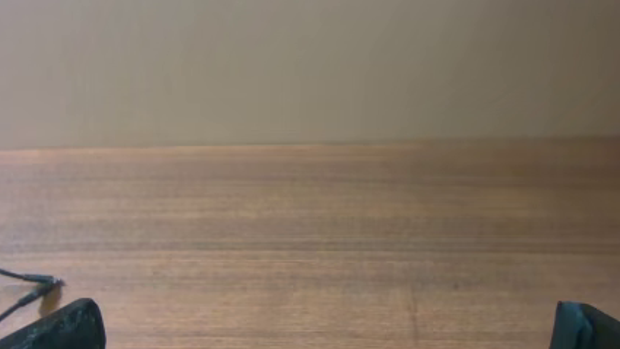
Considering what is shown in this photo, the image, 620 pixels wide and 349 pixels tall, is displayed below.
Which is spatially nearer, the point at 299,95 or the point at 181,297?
the point at 181,297

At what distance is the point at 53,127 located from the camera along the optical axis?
2.107ft

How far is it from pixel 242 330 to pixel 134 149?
0.373 meters

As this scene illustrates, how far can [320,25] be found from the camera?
1.857 feet

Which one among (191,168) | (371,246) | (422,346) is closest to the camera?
(422,346)

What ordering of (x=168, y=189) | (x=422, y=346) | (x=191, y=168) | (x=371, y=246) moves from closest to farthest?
(x=422, y=346)
(x=371, y=246)
(x=168, y=189)
(x=191, y=168)

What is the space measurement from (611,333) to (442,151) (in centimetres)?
53.8

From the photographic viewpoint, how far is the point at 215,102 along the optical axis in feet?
2.031

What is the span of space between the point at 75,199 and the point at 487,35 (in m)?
0.515

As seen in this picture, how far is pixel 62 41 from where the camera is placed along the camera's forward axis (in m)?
0.585

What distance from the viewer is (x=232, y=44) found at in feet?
1.905

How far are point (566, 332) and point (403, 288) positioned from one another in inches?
11.59

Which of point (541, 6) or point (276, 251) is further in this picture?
point (541, 6)

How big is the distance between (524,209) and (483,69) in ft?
0.673

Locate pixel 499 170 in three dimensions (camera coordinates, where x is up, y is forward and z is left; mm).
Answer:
(5, 549, -225)

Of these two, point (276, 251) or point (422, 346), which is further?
point (276, 251)

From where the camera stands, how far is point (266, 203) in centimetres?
50.4

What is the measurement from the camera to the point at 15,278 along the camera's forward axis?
0.413 metres

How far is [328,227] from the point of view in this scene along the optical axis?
0.460m

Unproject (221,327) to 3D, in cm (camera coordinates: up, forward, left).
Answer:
(-11.0, 35.2, 6.4)

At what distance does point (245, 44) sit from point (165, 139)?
0.174 meters

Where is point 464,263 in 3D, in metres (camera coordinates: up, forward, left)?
(-0.076, 0.403, -0.133)

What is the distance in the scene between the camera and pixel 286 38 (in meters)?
0.575
